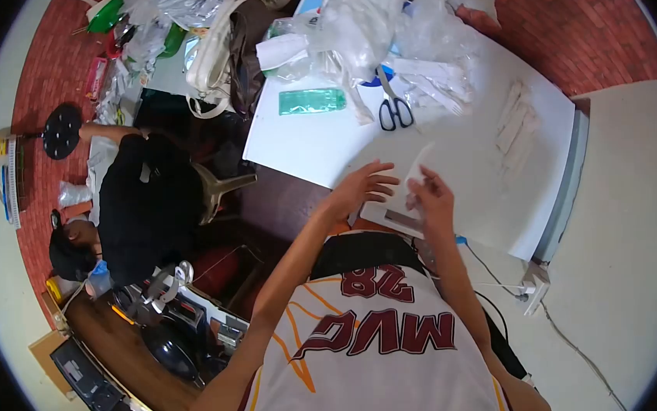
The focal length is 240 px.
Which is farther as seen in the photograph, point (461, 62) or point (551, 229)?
point (551, 229)

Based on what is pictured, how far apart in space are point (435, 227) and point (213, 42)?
69.1 centimetres

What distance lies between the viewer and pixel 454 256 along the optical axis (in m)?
0.356

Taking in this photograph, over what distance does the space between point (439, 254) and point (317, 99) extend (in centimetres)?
43.4

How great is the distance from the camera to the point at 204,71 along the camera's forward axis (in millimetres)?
509

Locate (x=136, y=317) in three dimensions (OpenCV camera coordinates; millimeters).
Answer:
(-1012, 601, 836)

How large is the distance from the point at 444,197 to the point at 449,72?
30.5 centimetres

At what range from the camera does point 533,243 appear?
1.815ft

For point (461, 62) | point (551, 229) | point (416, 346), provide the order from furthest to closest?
1. point (551, 229)
2. point (461, 62)
3. point (416, 346)

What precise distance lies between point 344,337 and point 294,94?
1.736 feet

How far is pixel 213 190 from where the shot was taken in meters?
1.082

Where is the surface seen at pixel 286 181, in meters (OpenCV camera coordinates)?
(-0.264, -0.148, 1.473)

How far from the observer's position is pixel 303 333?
279 millimetres

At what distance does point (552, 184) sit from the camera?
49.3 centimetres

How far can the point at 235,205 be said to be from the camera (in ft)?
4.913

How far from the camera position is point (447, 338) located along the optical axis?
0.241m

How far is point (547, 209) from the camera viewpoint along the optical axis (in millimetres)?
514

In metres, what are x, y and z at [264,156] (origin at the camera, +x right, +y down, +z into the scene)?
(-0.168, -0.127, 0.596)

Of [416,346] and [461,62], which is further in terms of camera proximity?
[461,62]

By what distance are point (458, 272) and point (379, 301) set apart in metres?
0.153

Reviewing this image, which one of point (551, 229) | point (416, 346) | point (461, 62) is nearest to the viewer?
point (416, 346)

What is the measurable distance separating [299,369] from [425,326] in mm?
173
